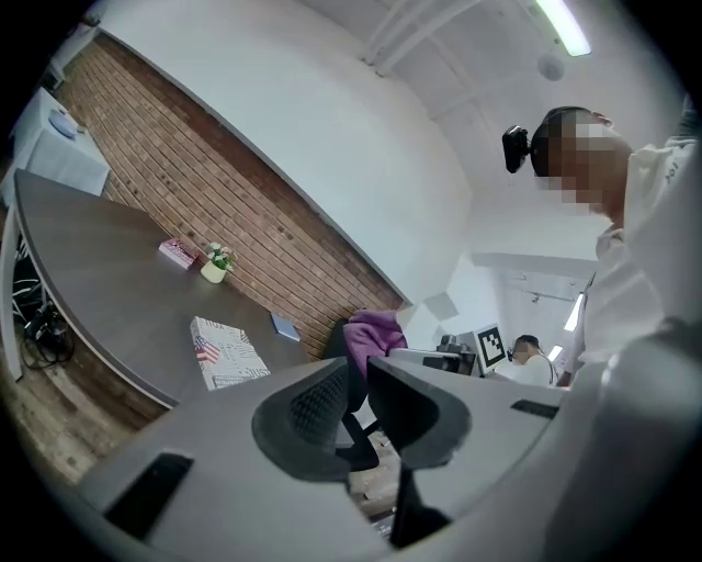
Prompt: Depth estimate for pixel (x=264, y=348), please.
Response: 54.6 centimetres.

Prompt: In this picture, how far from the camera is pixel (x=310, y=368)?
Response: 8.9 centimetres.

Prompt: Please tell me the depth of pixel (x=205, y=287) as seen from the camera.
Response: 57.1 centimetres.

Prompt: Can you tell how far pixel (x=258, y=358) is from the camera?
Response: 40.6 centimetres.

